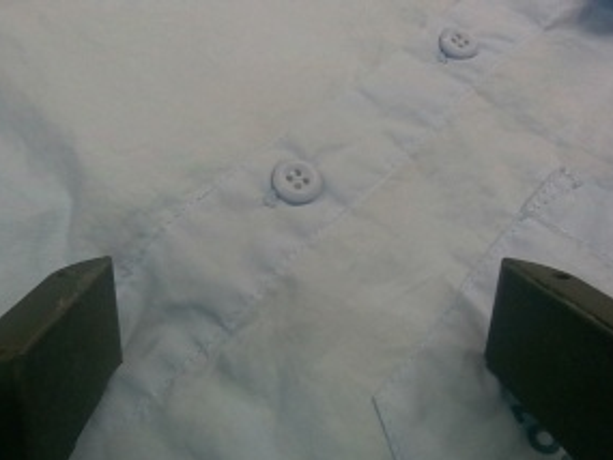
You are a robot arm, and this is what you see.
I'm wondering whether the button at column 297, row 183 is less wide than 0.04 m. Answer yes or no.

Yes.

